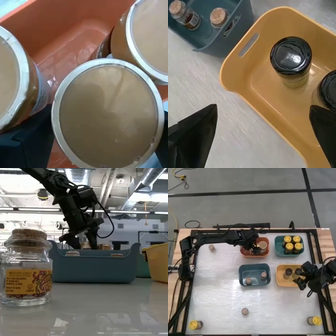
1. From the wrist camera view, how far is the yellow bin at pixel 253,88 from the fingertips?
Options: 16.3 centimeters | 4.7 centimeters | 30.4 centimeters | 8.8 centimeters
16.3 centimeters
